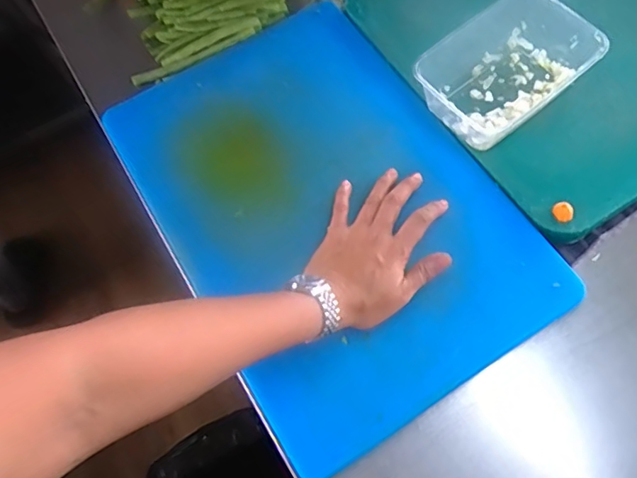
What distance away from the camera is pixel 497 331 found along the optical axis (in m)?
0.474

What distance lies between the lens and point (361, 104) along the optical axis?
583 millimetres

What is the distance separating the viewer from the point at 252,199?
0.547 meters

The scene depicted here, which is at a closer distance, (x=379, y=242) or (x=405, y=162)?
(x=379, y=242)

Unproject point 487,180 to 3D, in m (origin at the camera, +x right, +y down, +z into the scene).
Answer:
(0.167, -0.057, 0.529)

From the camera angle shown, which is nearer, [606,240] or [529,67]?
[606,240]

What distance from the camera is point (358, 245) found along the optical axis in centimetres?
48.7

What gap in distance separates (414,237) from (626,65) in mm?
322

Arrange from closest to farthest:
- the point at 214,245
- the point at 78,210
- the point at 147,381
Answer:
1. the point at 147,381
2. the point at 214,245
3. the point at 78,210

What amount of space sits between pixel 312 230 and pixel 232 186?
9.3 centimetres

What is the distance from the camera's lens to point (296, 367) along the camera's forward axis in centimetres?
47.1

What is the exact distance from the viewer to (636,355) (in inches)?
19.05

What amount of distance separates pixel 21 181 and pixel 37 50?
1.263 ft

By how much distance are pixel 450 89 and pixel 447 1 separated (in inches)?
4.75

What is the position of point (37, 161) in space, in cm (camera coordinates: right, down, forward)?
(-70.8, -19.5, 142.0)

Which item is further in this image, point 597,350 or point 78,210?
point 78,210

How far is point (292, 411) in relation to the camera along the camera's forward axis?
1.503 ft

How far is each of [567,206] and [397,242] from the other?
6.53 inches

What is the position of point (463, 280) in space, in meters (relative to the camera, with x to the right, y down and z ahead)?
(0.135, 0.039, 0.500)

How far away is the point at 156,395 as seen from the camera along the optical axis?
324 mm

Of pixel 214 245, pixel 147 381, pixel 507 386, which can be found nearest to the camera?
pixel 147 381

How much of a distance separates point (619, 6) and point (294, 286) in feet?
1.664

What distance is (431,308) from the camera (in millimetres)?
490
